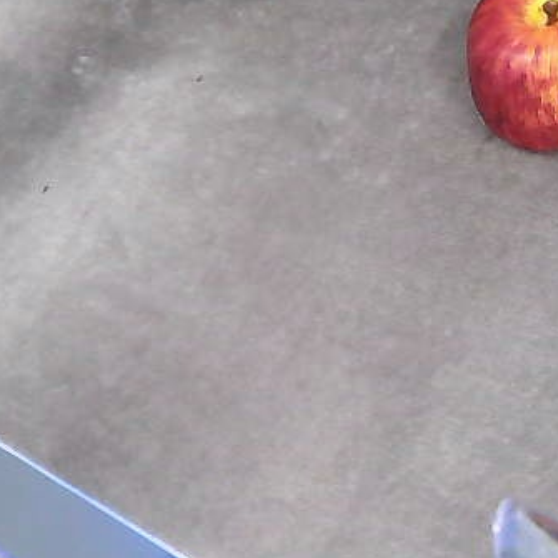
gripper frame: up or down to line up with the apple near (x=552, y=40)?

up

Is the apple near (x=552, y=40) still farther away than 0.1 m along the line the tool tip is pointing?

yes

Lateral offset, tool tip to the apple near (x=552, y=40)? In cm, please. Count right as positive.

12.6

